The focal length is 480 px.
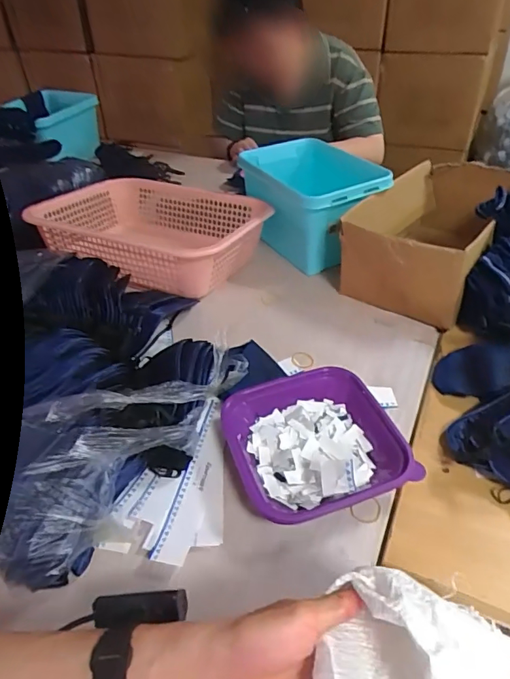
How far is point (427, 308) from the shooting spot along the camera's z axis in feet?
2.456

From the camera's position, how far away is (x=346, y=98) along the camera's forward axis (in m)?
1.341

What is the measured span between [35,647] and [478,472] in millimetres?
465

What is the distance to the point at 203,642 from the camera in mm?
318

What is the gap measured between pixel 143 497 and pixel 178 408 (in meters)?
0.105

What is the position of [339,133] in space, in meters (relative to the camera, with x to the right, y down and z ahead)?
(0.242, -0.589, 1.375)

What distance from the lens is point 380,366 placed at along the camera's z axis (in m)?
0.676

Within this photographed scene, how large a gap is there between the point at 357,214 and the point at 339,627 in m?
0.624

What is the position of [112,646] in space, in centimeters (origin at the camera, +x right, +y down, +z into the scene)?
(-9.7, 21.0, 33.0)

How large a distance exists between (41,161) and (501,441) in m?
1.119

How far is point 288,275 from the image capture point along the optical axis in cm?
90.0

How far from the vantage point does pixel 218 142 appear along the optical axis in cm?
145.2

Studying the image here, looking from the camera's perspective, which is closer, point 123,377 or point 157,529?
point 157,529

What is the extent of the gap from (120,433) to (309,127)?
3.905ft

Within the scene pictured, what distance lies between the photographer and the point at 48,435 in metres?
0.486

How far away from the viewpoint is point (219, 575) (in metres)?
0.472

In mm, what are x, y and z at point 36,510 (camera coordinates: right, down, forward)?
(-202, 158, 445)

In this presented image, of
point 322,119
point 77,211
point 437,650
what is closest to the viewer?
point 437,650

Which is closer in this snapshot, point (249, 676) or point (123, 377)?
point (249, 676)

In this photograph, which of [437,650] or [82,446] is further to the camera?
[82,446]

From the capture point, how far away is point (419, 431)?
599 mm

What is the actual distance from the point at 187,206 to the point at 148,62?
1.664m

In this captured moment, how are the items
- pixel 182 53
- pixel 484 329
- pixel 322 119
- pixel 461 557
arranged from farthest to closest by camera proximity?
pixel 182 53 → pixel 322 119 → pixel 484 329 → pixel 461 557
